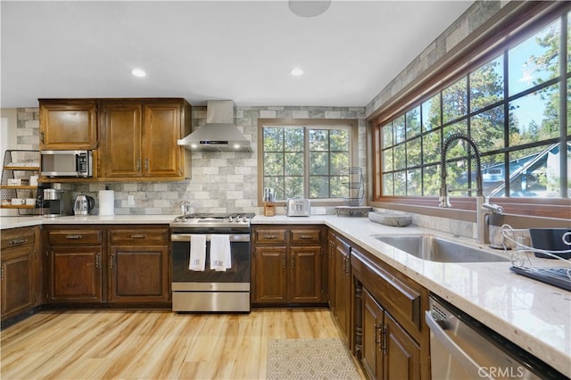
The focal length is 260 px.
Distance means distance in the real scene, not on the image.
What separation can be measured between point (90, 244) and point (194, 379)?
6.10 ft

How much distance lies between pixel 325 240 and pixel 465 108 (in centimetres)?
163

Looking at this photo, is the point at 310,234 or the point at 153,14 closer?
the point at 153,14

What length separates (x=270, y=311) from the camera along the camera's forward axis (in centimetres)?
263

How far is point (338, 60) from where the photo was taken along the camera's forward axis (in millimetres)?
2164

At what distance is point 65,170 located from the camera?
2.93 metres

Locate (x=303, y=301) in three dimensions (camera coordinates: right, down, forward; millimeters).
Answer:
(189, 1156, 2652)

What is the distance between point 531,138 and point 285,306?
7.83 ft

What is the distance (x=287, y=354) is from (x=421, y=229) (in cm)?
138

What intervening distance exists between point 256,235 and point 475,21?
7.60 ft

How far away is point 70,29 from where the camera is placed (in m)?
1.77

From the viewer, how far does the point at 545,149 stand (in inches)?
48.1

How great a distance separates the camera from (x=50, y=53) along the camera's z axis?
6.73ft

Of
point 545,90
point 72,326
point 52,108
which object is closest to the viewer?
point 545,90

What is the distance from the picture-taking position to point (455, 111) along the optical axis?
1.86m

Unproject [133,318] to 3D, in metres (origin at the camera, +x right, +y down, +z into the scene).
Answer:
(-1.48, 1.25, 2.50)

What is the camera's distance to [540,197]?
1.23 m

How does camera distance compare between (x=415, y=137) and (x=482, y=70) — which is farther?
(x=415, y=137)

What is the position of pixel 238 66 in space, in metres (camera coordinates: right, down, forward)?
(-0.41, -1.09, 2.27)

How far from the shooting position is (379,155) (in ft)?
10.5

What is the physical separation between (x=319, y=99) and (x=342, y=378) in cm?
269

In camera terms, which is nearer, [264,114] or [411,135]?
[411,135]

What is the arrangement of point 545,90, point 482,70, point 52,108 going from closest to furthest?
1. point 545,90
2. point 482,70
3. point 52,108
